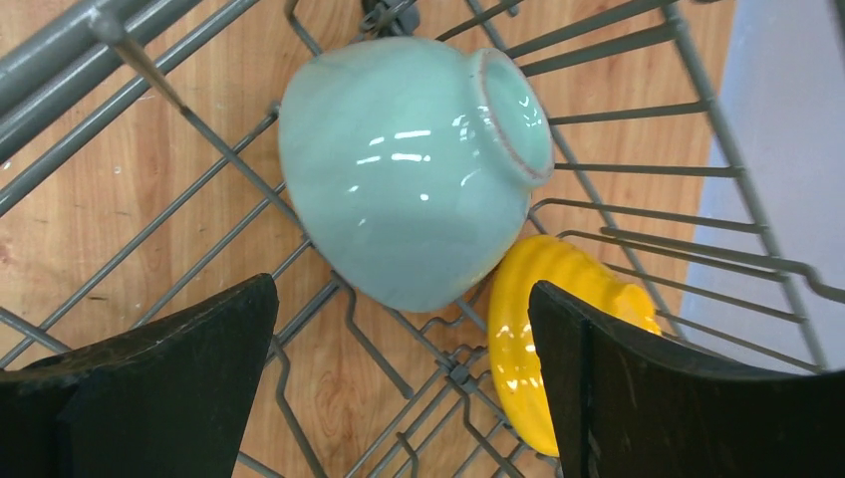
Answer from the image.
Compared with the yellow bowl at (541,259), the pale teal bowl at (415,139) is, in distance from the camera, closer.
The way the pale teal bowl at (415,139) must go, vertically in the frame, to land at the yellow bowl at (541,259) is down.
